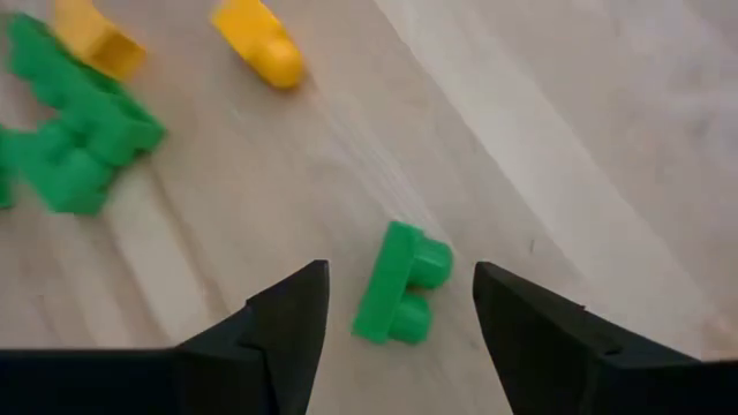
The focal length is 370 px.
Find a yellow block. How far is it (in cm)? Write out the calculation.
Pixel: (90, 36)
Endpoints: (77, 55), (108, 21)
Apparent size = sqrt((108 - 77)^2 + (55 - 21)^2) = 46 px
Physical size: about 3.1 cm
Depth = focal length * physical size / apparent size = 370 * 3.1 / 46 = 24.9 cm
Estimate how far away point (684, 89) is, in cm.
21.5
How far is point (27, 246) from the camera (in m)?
0.28
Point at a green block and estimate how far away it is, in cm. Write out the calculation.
Pixel: (413, 263)
Endpoints: (387, 339), (423, 237)
Apparent size = sqrt((423 - 387)^2 + (339 - 237)^2) = 108 px
Physical size: about 5.8 cm
Depth = focal length * physical size / apparent size = 370 * 5.8 / 108 = 19.9 cm
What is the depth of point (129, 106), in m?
0.25
